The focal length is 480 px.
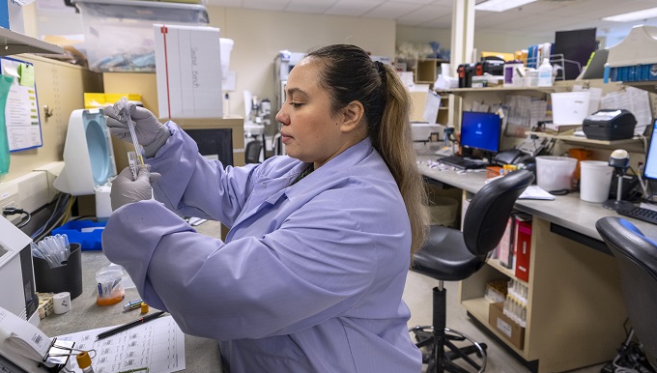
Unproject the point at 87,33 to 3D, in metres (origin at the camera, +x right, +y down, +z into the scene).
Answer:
(-1.14, -0.73, 2.40)

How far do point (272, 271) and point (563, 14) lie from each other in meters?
8.06

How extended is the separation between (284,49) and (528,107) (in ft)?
17.2

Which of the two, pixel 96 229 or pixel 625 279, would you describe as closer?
pixel 625 279

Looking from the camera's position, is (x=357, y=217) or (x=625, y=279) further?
(x=625, y=279)

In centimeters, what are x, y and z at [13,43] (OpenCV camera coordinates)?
(-56, -25, 91)

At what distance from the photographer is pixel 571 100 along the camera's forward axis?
8.22 ft

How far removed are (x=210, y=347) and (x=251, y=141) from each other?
523 cm

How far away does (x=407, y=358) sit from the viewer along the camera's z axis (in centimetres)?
98

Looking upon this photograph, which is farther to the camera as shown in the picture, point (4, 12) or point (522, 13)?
point (522, 13)

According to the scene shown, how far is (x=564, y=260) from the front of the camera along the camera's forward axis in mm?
2127

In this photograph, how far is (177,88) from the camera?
7.21 ft

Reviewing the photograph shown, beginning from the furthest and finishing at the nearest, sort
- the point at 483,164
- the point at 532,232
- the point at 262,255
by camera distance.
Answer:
the point at 483,164
the point at 532,232
the point at 262,255

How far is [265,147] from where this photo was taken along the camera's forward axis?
261 inches

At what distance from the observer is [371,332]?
0.92 meters

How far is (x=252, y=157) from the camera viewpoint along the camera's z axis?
5.76m

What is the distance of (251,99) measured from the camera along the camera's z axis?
24.0 feet

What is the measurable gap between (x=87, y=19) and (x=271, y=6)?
5.14 metres

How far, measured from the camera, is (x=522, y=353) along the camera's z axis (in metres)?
2.21

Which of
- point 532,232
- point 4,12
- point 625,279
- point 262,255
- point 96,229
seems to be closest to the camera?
point 262,255

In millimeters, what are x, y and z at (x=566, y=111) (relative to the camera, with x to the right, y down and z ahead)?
(1292, -404, 2523)

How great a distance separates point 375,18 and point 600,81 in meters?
5.89

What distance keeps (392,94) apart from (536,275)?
4.70 feet
